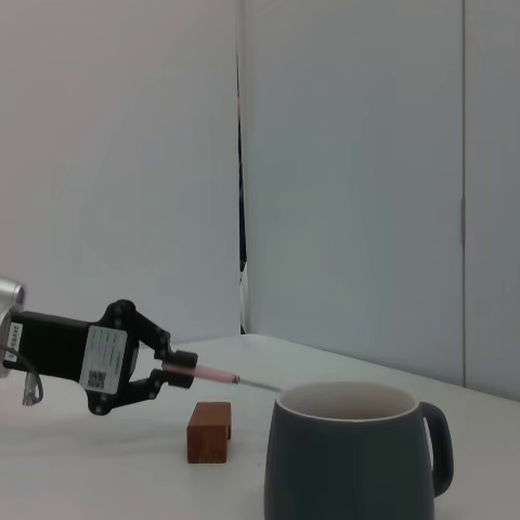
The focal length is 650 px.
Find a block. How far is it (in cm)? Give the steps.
Pixel: (208, 430)
Endpoints: (186, 432), (230, 432)
Size in pixels = 230 − 186 = 44 px
Physical size ≈ 3.2 cm
Distance = focal length × physical size / size in pixels = 650 × 3.2 / 44 = 47.3 cm
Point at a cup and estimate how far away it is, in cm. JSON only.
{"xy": [348, 450], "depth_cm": 30.6}
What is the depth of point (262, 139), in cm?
95.4
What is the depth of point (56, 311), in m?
0.857
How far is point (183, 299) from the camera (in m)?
0.955
